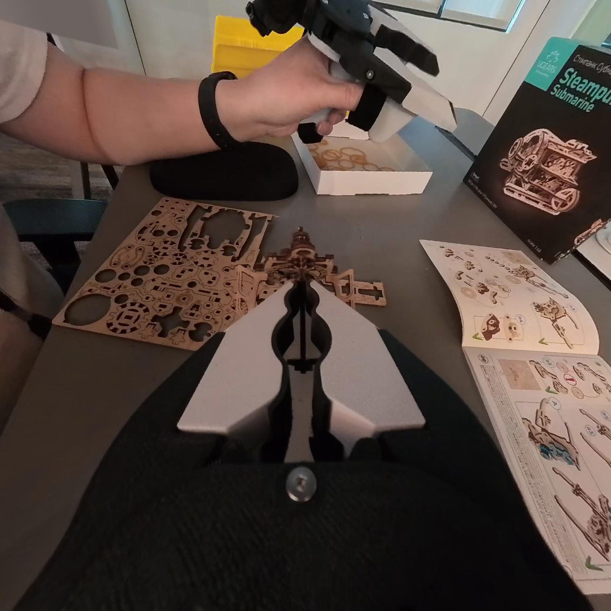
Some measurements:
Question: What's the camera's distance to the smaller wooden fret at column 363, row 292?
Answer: Approx. 10.2 inches

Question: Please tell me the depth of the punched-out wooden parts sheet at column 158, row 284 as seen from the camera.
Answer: Approx. 9.0 inches

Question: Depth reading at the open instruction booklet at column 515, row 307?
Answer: Approx. 9.8 inches

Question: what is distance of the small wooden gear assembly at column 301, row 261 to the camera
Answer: Approx. 5.9 inches

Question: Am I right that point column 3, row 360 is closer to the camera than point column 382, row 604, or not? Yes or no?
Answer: No

